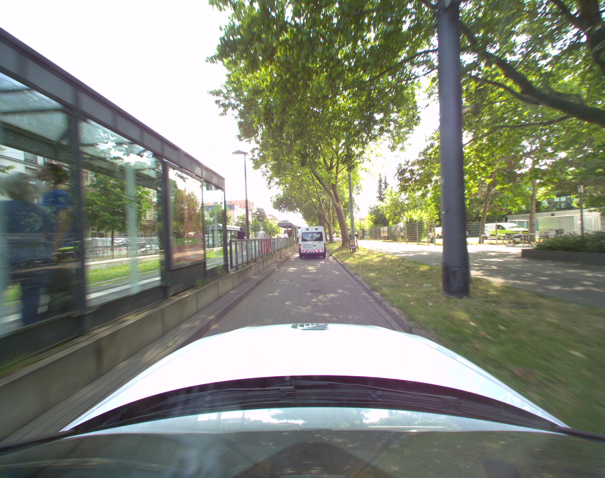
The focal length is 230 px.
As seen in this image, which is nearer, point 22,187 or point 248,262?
point 22,187

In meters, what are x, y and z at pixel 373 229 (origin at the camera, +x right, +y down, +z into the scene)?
(10.49, -1.31, 35.37)

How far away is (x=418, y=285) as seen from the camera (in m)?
6.06

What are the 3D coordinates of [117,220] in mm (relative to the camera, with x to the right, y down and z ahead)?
(-21782, -1977, 26000)

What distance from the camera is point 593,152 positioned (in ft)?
26.1

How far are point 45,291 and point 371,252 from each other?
14.9m

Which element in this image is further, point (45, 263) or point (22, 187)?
point (45, 263)

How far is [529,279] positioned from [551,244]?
14.1 ft

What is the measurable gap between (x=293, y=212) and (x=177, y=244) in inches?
1910

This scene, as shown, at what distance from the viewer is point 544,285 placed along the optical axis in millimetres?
4980

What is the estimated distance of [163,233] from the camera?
386 cm

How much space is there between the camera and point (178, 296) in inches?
154

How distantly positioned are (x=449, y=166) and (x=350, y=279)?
4583mm

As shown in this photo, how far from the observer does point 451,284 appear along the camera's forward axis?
4.93 metres

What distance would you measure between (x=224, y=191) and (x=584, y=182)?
2640 centimetres

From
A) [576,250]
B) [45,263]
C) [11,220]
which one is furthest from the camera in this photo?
[576,250]

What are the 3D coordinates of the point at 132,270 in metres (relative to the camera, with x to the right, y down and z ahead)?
(-2.39, 0.44, 3.11)

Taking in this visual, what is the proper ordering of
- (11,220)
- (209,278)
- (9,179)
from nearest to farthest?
1. (11,220)
2. (9,179)
3. (209,278)

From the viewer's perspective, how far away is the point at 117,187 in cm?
2645

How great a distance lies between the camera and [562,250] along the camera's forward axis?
7723 mm

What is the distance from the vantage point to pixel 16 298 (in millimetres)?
2054

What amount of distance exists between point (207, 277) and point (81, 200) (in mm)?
2915

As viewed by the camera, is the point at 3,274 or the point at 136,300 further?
the point at 136,300
